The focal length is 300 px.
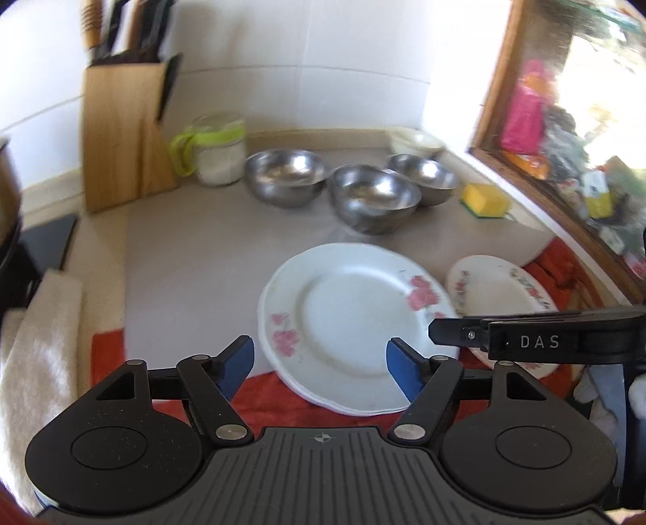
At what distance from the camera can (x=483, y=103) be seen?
0.46 meters

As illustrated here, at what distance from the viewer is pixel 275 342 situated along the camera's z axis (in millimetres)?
227

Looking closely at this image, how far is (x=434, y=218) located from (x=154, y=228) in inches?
15.66

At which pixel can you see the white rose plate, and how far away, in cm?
(355,323), 26.4 cm

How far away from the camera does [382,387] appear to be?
22.8 cm

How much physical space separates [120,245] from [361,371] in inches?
12.40

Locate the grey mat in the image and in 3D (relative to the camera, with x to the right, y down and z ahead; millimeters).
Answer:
(202, 258), at (-132, -18, 315)

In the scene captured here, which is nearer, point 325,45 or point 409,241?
point 409,241

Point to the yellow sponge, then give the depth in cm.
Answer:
[485, 199], 43.6 cm

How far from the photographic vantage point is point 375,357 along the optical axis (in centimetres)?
24.7

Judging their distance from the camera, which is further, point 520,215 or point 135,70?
point 520,215

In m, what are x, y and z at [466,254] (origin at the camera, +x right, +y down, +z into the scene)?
(0.196, -0.028, 0.379)

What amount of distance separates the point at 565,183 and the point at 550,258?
147mm

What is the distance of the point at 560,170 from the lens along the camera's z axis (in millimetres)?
386

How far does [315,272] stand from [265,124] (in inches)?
13.70

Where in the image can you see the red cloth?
(107, 347)

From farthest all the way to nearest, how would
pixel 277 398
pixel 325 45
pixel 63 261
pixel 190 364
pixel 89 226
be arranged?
pixel 325 45
pixel 89 226
pixel 63 261
pixel 277 398
pixel 190 364

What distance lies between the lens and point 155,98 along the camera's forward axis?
29.9cm

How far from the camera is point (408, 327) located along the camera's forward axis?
26.5cm

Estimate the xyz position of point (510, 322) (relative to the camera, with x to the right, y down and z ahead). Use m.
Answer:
(0.102, 0.026, 0.139)

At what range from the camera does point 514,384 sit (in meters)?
0.08
